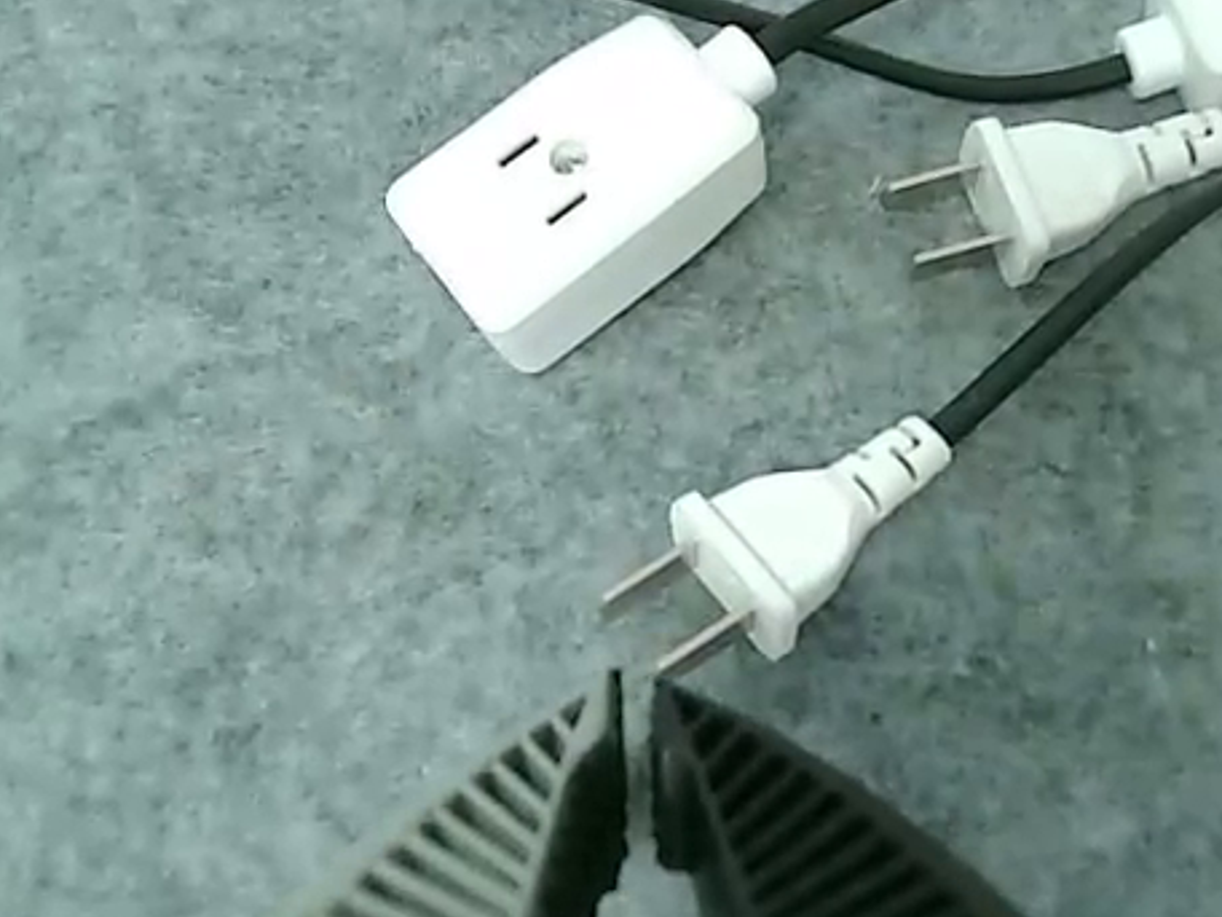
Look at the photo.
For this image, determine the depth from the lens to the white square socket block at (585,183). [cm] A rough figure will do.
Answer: 15 centimetres.
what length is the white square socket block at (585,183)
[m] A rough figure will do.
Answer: 0.04 metres.
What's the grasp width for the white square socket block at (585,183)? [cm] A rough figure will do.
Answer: 3 centimetres.
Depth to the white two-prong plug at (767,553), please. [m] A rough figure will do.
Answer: 0.14 metres.
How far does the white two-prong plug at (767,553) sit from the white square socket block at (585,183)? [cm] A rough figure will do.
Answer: 5 centimetres.
